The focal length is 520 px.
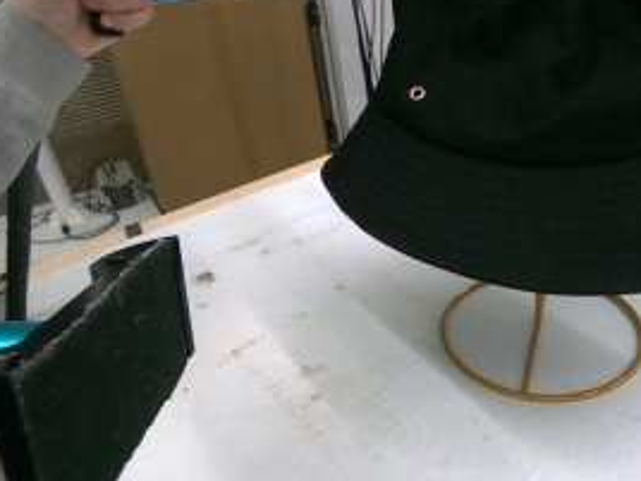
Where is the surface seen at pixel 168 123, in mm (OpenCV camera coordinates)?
(-571, -448, 2050)

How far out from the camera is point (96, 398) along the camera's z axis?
6.4 cm

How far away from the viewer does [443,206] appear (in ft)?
0.894

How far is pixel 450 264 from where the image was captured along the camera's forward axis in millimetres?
258

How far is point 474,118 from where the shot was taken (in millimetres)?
271

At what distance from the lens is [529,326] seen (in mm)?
407

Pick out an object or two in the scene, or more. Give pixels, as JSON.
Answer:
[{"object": "gold wire stand", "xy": [539, 336]}]

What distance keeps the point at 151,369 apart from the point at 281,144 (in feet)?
7.355

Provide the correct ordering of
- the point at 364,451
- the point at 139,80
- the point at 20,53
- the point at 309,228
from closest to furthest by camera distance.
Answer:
the point at 364,451, the point at 20,53, the point at 309,228, the point at 139,80

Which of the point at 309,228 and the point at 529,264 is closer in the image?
the point at 529,264

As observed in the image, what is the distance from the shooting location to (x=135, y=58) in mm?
1922

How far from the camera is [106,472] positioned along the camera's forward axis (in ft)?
0.212

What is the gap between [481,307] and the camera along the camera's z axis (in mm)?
442

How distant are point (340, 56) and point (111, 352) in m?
2.196

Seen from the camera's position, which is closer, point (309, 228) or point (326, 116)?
point (309, 228)

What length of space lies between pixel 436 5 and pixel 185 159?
194.0 centimetres

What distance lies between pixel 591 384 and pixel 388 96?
0.240 m

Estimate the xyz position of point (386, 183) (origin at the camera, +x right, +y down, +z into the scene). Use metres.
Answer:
(0.039, -0.033, 0.299)
